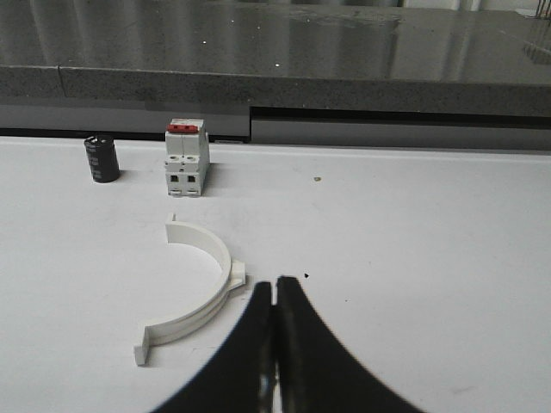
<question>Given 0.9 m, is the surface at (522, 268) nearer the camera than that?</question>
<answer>yes</answer>
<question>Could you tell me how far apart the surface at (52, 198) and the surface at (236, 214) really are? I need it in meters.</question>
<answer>I get 0.197 m.</answer>
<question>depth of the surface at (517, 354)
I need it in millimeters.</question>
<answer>Estimated at 302 mm.</answer>
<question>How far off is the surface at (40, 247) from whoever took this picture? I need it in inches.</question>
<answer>I'd say 15.2 in.</answer>
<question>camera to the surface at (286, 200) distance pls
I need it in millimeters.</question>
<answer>It's roughly 463 mm from the lens.</answer>
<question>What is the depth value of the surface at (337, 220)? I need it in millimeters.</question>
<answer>The depth is 434 mm.</answer>
